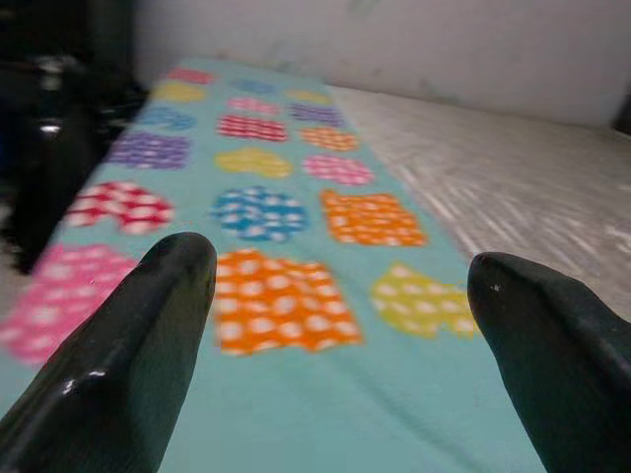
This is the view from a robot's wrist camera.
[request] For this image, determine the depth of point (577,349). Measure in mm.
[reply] 63 mm.
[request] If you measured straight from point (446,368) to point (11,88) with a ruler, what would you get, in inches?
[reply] 42.5 in.
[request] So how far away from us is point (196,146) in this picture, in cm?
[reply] 65.5 cm.
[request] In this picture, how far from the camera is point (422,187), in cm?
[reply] 70.0 cm.
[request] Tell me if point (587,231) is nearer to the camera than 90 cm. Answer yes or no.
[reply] Yes.
